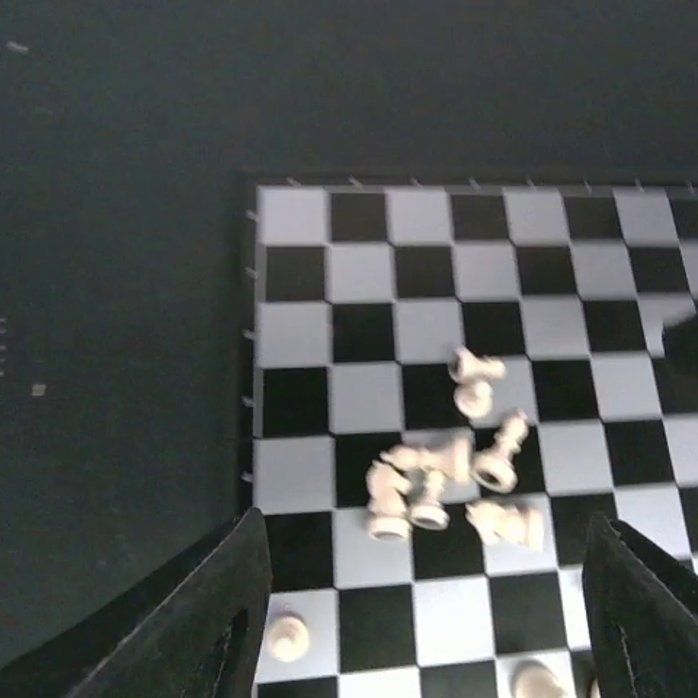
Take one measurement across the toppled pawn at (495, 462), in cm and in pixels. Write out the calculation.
True size ~ 3.4 cm
Edges: (490, 488), (506, 417)
Size in pixels = sqrt((506 - 490)**2 + (488 - 417)**2) = 73 px
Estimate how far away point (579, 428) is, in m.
0.267
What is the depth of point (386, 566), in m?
0.236
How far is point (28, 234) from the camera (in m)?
0.282
